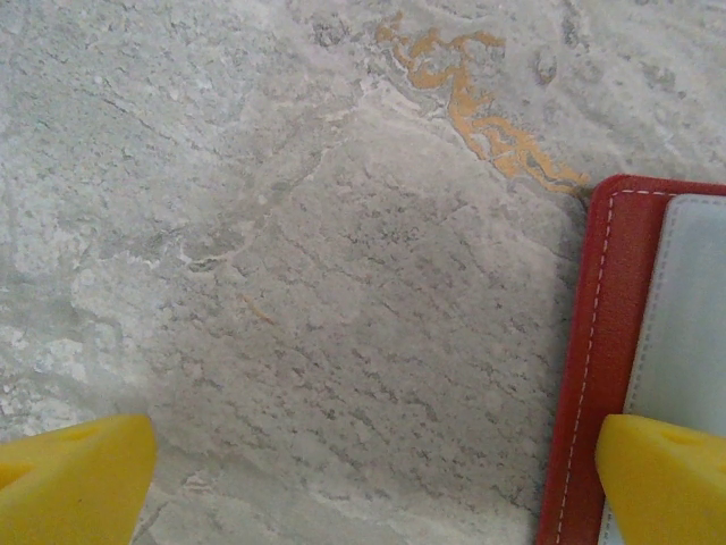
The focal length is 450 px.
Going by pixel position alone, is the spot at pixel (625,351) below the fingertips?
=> No
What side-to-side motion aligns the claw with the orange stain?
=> 3.0 centimeters right
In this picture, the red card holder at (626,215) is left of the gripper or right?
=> Right
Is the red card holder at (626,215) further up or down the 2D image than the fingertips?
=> Up
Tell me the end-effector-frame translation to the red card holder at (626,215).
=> 5.1 centimeters right, 4.4 centimeters up, 1.8 centimeters forward
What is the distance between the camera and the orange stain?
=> ~9.7 centimeters
